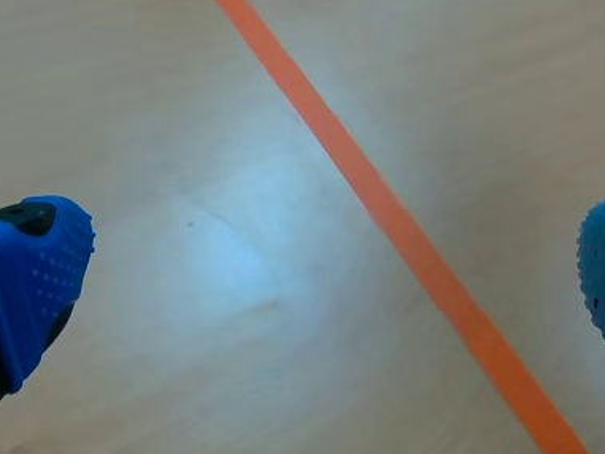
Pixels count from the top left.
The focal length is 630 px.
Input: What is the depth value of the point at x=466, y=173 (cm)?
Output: About 35.3 centimeters.
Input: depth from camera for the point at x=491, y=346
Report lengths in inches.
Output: Somewhere near 12.1 inches.
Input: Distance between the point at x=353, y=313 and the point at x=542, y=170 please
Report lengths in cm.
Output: roughly 14.9 centimeters
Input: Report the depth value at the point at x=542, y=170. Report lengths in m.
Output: Around 0.363 meters.
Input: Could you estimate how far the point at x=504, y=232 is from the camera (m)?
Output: Roughly 0.339 meters.
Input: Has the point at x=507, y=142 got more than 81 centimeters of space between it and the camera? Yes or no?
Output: No.
